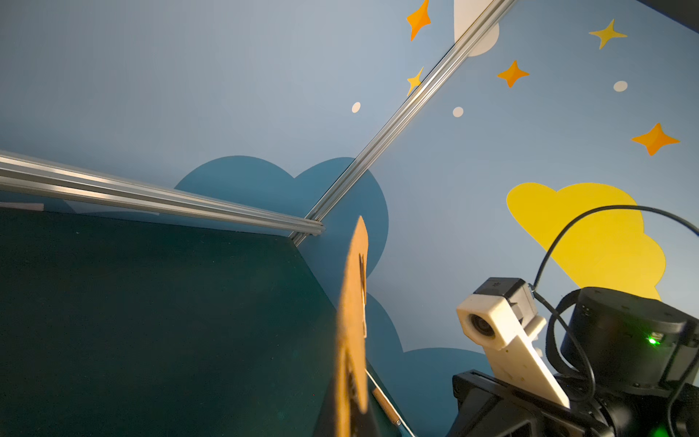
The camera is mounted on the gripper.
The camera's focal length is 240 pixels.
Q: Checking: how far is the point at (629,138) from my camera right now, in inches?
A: I'd estimate 19.3 inches.
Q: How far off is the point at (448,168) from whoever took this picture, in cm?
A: Its depth is about 63.2 centimetres.
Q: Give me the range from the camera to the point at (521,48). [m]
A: Roughly 0.574 metres from the viewpoint.
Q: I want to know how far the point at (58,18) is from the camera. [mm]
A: 239 millimetres, roughly.
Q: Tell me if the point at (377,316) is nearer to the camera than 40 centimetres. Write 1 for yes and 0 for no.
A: 0
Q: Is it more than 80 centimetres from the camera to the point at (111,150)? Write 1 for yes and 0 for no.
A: 0
